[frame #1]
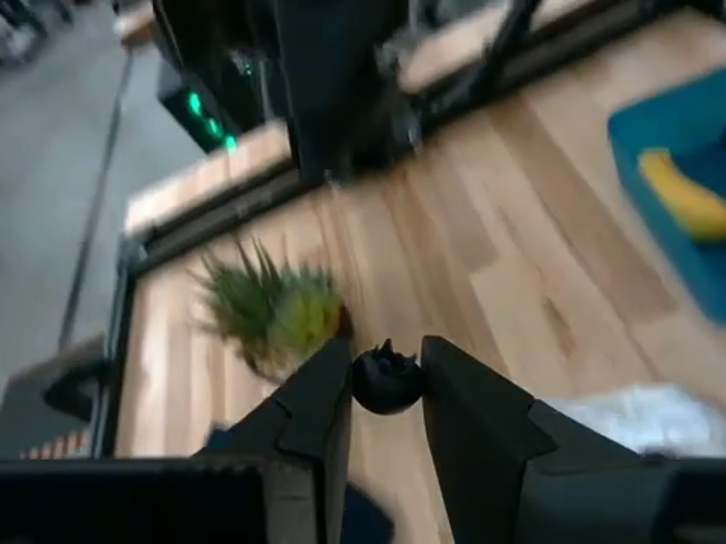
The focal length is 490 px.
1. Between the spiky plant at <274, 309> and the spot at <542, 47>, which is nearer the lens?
Going with the spiky plant at <274, 309>.
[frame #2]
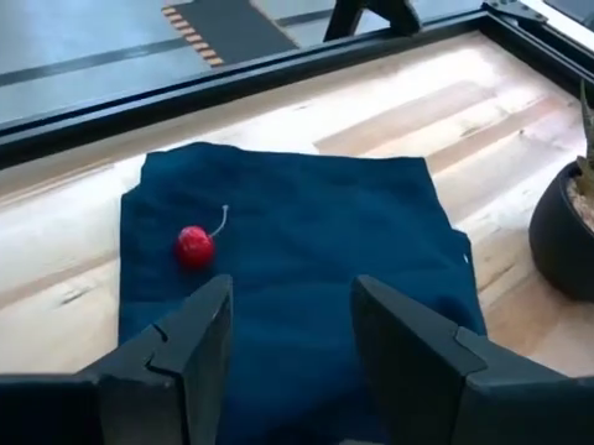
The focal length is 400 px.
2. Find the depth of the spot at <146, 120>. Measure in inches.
11.4 in.
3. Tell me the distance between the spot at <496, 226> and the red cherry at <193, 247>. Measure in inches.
roughly 9.0 in
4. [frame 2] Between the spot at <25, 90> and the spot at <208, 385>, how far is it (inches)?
Just about 68.9 in.
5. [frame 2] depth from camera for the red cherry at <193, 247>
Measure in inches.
Somewhere near 8.8 in.
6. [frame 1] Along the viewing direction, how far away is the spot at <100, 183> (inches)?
Roughly 117.2 in.
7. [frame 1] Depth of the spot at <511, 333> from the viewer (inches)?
Its depth is about 16.5 in.
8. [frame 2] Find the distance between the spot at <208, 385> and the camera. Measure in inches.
Somewhere near 2.9 in.
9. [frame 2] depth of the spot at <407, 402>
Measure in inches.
It's roughly 3.0 in from the lens.
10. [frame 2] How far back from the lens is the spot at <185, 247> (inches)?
I'd estimate 8.8 in.
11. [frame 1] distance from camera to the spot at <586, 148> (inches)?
19.6 in from the camera.
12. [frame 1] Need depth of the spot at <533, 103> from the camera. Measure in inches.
The camera is 22.4 in from the spot at <533, 103>.
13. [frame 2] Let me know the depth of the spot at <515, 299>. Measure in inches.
It's 11.0 in away.
